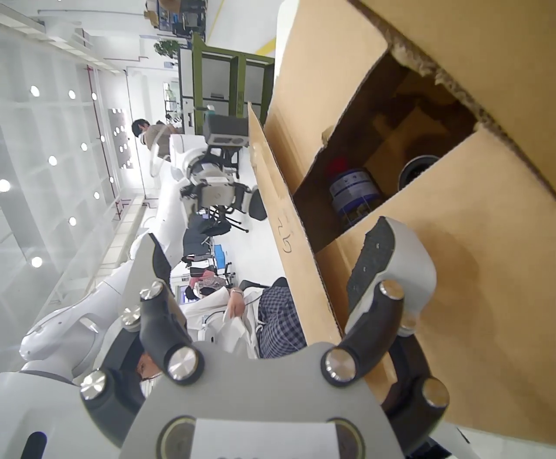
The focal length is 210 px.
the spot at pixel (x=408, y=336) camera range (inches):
3.0
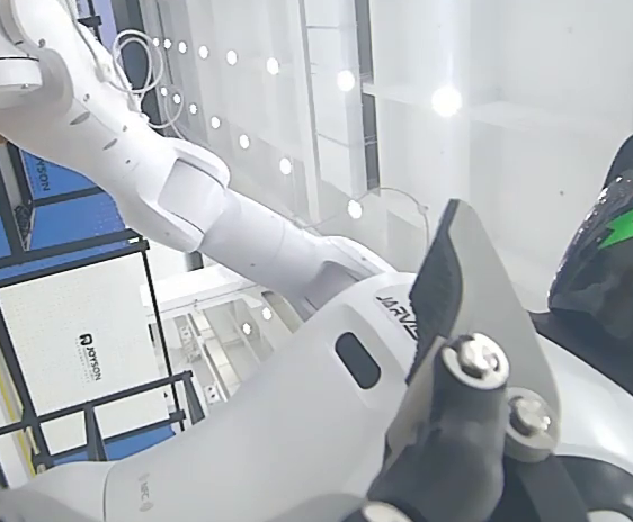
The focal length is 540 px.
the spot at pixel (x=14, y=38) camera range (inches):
12.0
